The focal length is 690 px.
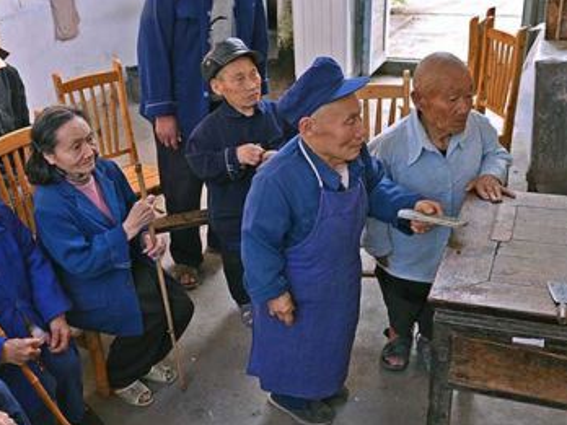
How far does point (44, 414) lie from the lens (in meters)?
2.35

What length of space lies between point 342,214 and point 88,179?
929mm

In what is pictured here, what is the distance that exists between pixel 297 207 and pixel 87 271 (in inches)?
31.0

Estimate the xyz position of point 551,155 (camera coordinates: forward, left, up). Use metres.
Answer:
(4.00, -1.51, 0.32)

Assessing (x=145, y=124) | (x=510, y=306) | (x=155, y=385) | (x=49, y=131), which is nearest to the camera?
(x=510, y=306)

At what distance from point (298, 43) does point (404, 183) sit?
4216 mm

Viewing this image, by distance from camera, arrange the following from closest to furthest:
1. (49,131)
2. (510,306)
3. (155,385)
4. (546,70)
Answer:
1. (510,306)
2. (49,131)
3. (155,385)
4. (546,70)

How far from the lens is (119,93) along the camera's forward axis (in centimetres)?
354

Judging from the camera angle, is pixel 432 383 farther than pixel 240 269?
No

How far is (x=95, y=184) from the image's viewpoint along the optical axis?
2513mm

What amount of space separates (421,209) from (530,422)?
96 centimetres

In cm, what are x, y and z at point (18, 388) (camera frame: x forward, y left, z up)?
(225, 88, -58)

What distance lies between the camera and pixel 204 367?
9.75 feet

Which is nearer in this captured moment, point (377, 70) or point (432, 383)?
point (432, 383)

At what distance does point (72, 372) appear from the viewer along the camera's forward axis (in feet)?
7.95

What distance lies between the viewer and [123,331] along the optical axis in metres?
2.59

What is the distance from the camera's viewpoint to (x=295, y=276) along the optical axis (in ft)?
7.58

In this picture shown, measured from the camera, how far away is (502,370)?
1773 mm

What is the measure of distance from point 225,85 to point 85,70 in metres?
4.09

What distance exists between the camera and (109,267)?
245 cm

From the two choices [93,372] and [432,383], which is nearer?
[432,383]

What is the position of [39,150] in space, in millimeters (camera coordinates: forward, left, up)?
(2353, 840, 213)

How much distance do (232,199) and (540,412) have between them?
4.76ft
